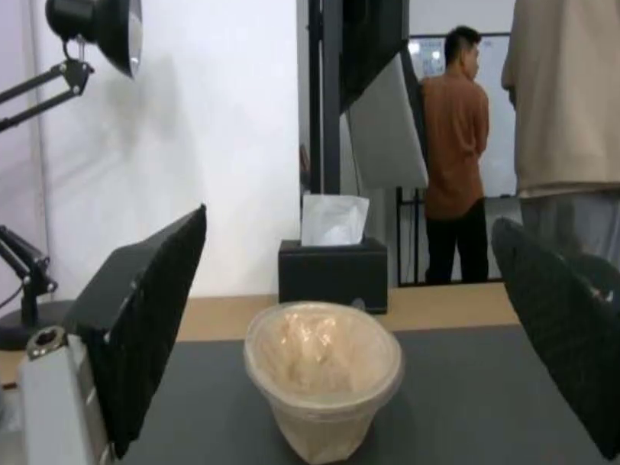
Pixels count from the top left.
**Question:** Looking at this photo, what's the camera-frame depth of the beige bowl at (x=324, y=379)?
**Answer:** 0.412 metres or so.

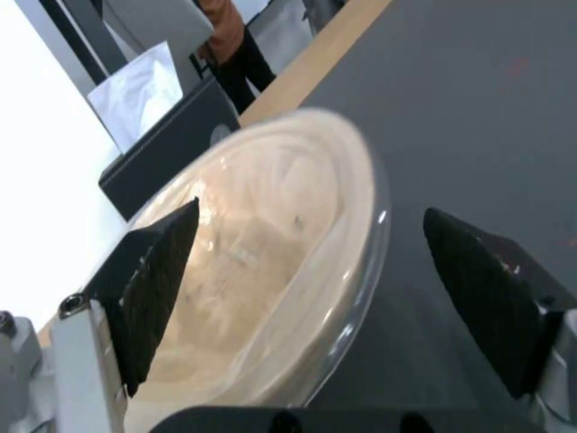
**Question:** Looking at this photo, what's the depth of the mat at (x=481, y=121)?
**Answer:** 0.191 metres or so.

